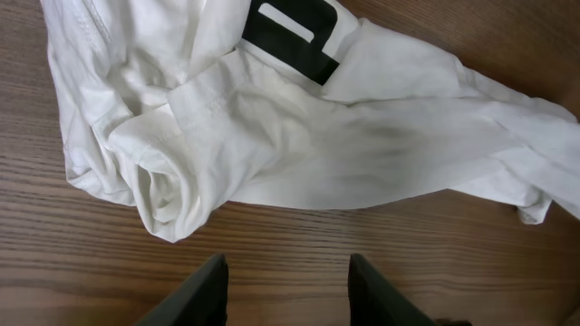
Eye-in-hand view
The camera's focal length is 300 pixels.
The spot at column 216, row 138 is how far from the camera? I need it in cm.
Maybe 17.5cm.

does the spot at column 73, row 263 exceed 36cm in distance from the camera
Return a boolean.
False

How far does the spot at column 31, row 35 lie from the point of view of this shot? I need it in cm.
Its depth is about 17.5cm.

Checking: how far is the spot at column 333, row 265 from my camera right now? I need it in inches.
Close to 14.0in.

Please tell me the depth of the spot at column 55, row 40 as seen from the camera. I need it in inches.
Roughly 6.2in.

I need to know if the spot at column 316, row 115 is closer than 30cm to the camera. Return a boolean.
True

